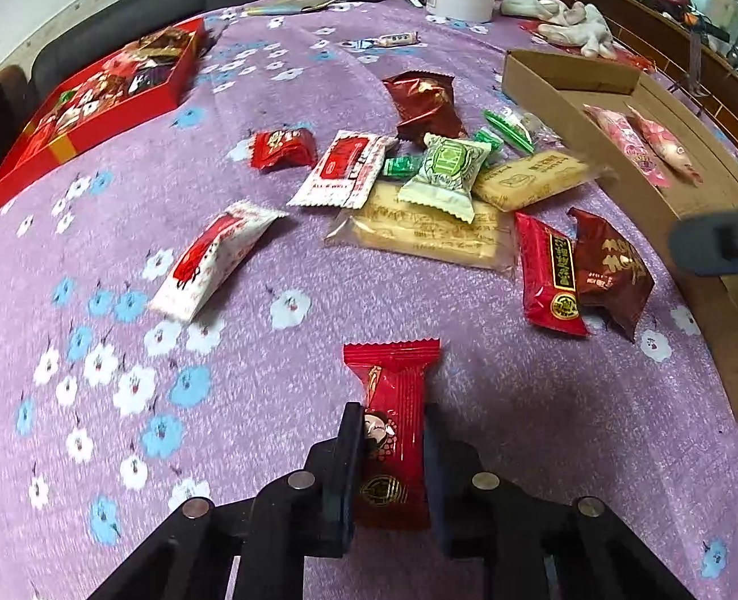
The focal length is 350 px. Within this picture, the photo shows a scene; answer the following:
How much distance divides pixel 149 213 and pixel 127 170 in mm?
69

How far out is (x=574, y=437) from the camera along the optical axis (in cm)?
11.7

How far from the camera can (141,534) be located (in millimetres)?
100

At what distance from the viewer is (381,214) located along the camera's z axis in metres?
0.16

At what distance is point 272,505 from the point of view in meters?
0.07

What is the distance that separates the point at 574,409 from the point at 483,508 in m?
0.08

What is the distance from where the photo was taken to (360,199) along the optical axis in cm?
15.8

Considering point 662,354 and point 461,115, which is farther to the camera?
point 461,115

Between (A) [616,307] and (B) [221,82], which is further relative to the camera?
(B) [221,82]

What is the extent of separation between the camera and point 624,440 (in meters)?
0.11

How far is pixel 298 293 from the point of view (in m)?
0.15

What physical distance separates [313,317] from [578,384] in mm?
119

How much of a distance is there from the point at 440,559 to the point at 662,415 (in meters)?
0.12

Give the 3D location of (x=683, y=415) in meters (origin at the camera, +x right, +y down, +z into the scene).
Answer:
(0.157, 0.055, 0.113)

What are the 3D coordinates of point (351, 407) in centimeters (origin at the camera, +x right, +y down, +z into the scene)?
(-0.6, 3.6, 11.3)

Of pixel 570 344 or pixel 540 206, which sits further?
pixel 540 206

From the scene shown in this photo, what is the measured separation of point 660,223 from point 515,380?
5.12 inches

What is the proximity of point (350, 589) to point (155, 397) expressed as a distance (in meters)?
0.11

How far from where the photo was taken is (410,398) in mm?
112

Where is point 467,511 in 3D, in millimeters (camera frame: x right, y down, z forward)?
(22, 49, 68)

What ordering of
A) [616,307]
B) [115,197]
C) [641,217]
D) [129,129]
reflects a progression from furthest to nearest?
[129,129] > [115,197] > [641,217] > [616,307]

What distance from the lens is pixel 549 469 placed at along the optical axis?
0.367 feet

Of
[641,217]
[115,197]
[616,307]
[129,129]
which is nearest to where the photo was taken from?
[616,307]
